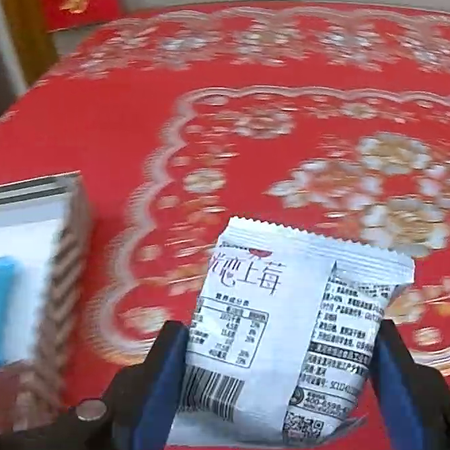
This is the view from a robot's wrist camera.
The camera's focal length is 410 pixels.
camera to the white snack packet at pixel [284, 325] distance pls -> 10.9cm.
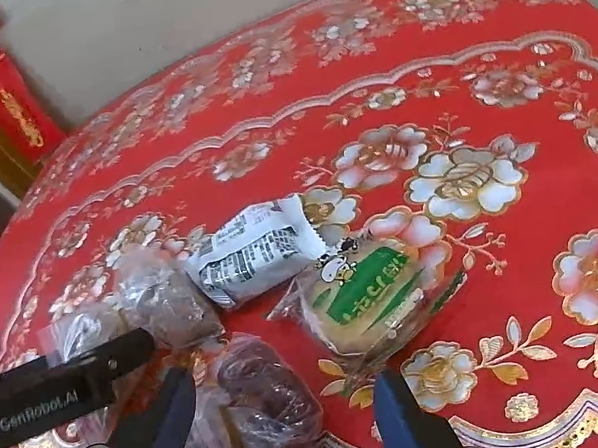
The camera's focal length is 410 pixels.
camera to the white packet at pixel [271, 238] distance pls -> 20.1cm.
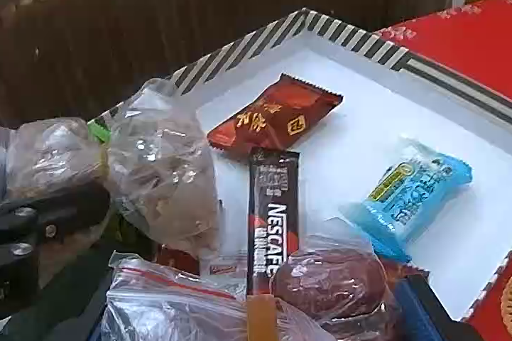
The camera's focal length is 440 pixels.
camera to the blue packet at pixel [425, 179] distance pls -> 21.3cm.
